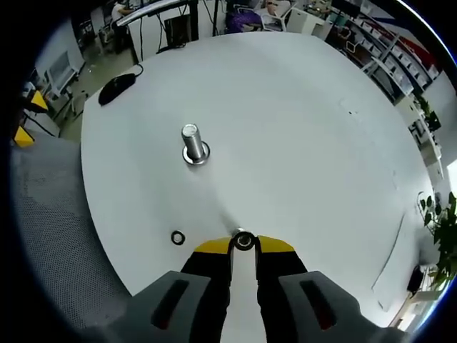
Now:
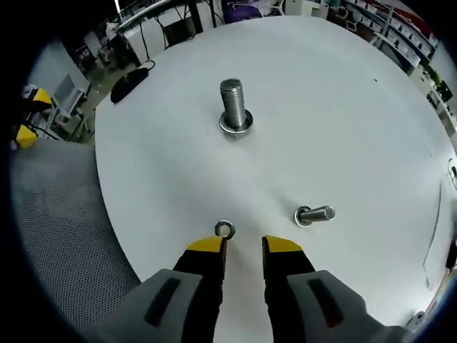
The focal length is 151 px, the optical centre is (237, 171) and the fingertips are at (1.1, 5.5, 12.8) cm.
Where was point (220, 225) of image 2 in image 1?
[174, 234]
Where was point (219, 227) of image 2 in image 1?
[174, 235]
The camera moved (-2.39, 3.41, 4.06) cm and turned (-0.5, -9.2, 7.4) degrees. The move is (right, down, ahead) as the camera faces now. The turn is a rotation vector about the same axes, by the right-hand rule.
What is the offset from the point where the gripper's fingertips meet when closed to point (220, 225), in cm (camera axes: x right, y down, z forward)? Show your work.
Same point in image 1: (174, 234)
Lens distortion: too large to triangulate
Estimated depth ≈ 14.0 cm
Right of the camera ≈ -1.6 cm
Down from the camera ≈ 5.2 cm
Offset = (right, down, depth) - fingertips = (-1.6, 5.2, 14.0) - (1.1, 5.5, 12.8) = (-2.7, -0.3, 1.2) cm
Between the fingers? maybe
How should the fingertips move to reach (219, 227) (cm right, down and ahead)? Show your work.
Same point in image 1: (174, 235)
Lens distortion: too large to triangulate
Estimated depth ≈ 13.9 cm
Right of the camera ≈ -1.7 cm
Down from the camera ≈ 5.4 cm
Offset = (right, down, depth) - fingertips = (-1.7, 5.4, 13.9) - (1.1, 5.5, 12.8) = (-2.8, -0.1, 1.1) cm
Between the fingers? maybe
